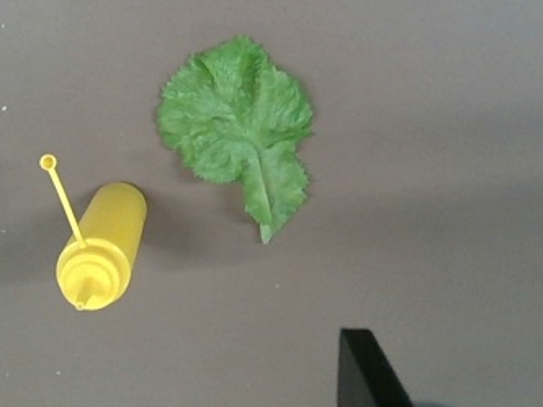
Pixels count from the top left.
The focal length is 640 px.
**In gripper-forward terms, how far away is the yellow squeeze bottle at column 100, row 244 from the tips?**
Around 237 mm

**how much further does the gripper need to advance to be level with the green lettuce leaf at column 237, row 123**
Around 362 mm

**How far sideways must you move the gripper to be aligned with the green lettuce leaf at column 237, row 123?**
45 mm right

**Based on the wrist camera, what up or down move of the end effector aligns it with the green lettuce leaf at column 237, row 123?**
9 mm up

